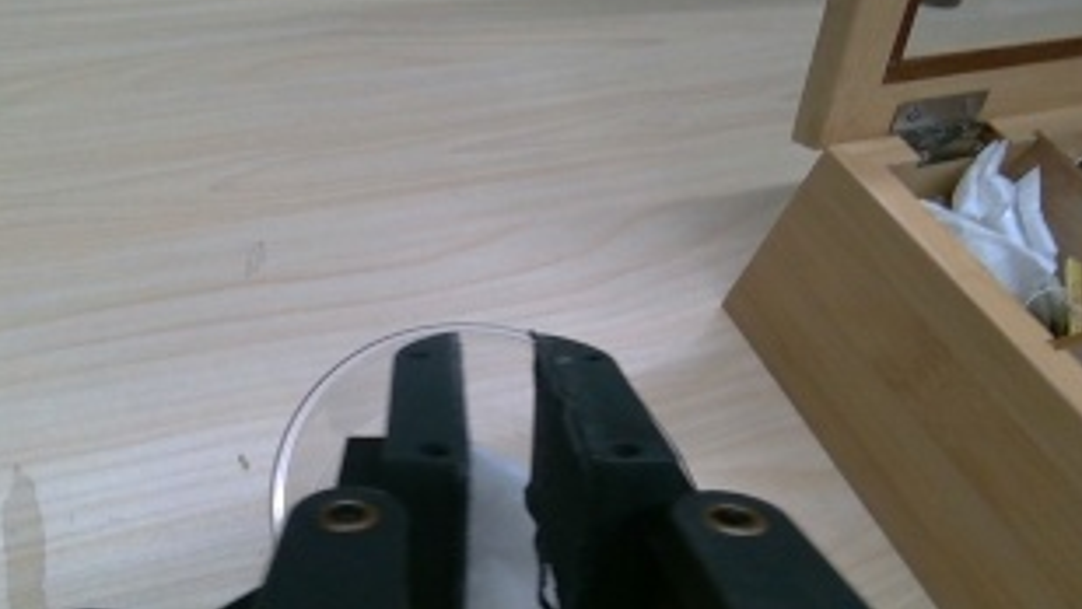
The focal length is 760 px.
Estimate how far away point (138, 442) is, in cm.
22.6
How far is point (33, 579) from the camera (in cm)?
19.9
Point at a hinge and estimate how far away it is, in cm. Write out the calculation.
Pixel: (943, 127)
Opposite edges: (938, 101), (948, 159)
Span in the image = √((948 - 938)² + (159 - 101)²) = 59 px
Physical span ≈ 1.9 cm
Depth = focal length · physical span / span in the image = 760 · 1.9 / 59 = 24.5 cm
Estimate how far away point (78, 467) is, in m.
0.220
